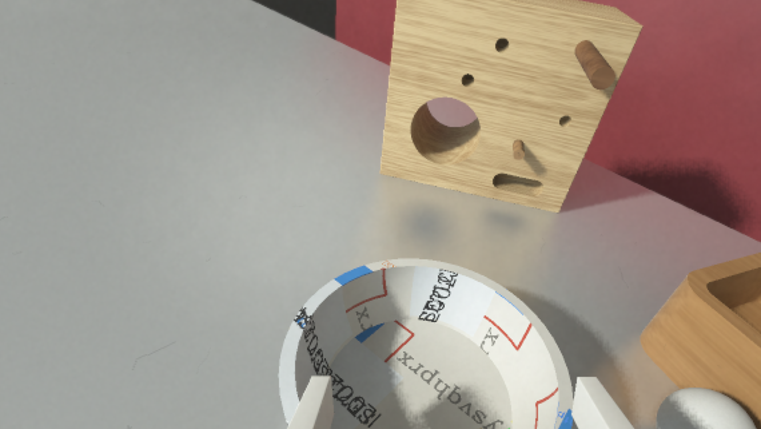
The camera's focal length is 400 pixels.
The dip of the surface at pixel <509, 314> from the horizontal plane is 81 deg.
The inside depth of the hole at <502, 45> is 0.012 meters.
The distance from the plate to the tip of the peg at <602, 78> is 0.053 meters.
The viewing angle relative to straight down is 54 deg.
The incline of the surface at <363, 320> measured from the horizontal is 62 deg.
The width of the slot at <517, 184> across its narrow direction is 0.012 meters.
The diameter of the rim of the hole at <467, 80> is 0.007 meters.
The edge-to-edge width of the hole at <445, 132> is 0.045 meters.
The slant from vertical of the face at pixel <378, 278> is 9 deg.
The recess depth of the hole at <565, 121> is 0.008 meters.
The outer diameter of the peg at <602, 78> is 0.010 meters.
